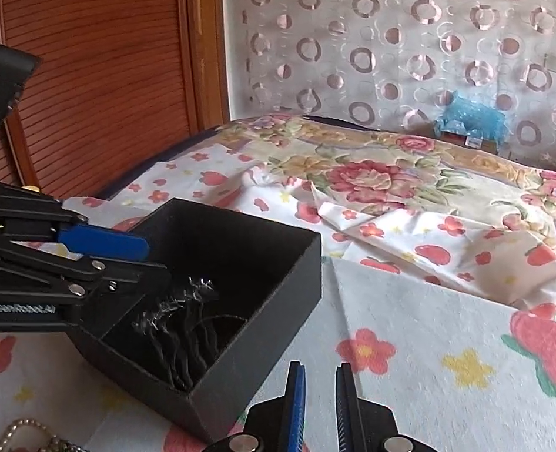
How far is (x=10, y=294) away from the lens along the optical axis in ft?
0.340

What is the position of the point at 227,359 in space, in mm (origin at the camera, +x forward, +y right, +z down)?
(151, -23, 58)

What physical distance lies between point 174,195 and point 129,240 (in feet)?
2.349

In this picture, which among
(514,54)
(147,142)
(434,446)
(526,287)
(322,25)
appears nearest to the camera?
(434,446)

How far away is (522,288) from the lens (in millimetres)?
522

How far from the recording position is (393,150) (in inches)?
46.76

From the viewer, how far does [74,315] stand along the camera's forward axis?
125 mm

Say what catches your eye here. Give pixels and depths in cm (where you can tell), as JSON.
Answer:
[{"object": "black open box", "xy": [263, 295]}, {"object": "table", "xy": [498, 418], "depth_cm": 15.3}]

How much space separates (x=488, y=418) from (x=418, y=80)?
1.930 metres

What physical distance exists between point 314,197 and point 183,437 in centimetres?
75.4

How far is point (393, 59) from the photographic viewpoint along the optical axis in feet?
5.721

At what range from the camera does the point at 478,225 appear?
0.789 metres

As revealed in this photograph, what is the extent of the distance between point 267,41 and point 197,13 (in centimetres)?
92.3

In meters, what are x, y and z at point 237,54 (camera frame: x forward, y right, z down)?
(2.139, -0.283, -1.109)

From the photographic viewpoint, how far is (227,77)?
7.395 feet

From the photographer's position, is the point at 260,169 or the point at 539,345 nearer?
the point at 539,345

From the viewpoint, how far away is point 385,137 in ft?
4.178

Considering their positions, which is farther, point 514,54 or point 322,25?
point 322,25
